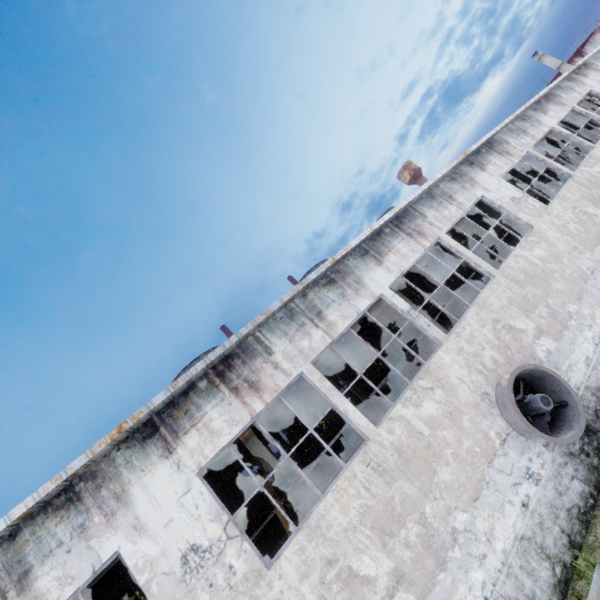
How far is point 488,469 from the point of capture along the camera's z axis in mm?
8164

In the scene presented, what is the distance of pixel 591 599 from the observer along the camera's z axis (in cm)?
645

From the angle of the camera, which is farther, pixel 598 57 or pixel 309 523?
pixel 598 57

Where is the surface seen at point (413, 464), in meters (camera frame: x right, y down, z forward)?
(3.04, 4.39, 8.01)

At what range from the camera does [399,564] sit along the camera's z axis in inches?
272

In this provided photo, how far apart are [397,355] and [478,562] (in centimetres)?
2308

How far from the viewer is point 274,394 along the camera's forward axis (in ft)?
27.9

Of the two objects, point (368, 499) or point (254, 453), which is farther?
point (254, 453)

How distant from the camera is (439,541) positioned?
7.23 metres

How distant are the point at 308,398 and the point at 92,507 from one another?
20.8 metres

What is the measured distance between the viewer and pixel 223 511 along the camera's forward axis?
7.08 metres

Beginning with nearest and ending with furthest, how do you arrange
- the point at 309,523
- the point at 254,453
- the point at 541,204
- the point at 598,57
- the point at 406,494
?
the point at 309,523
the point at 406,494
the point at 254,453
the point at 541,204
the point at 598,57

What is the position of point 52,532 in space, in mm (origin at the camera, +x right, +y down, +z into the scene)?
(-5356, 5030, 6504)

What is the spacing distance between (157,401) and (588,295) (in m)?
15.7

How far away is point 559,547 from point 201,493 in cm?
893

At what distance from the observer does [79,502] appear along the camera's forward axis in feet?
22.3

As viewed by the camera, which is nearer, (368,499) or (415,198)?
(368,499)

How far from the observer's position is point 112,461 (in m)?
7.26

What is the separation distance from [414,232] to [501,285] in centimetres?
380

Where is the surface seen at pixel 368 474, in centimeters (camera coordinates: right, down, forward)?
(178, 452, 776)

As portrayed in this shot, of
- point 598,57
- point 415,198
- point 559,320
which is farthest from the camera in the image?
point 598,57

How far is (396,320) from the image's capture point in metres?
40.1

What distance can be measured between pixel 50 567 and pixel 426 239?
14.4 metres
